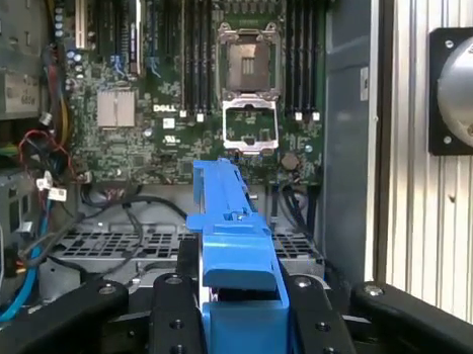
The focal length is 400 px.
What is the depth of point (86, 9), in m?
0.462
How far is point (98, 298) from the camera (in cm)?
9.5
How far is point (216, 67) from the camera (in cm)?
47.4
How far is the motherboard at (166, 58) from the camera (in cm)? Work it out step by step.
Actual size: about 30.7 cm
Edge pixels: (66, 58), (323, 58)
Size in the image = 323 - 66 = 257 px
Distance from the camera = focal length * actual size / size in the image = 400 * 30.7 / 257 = 47.8 cm
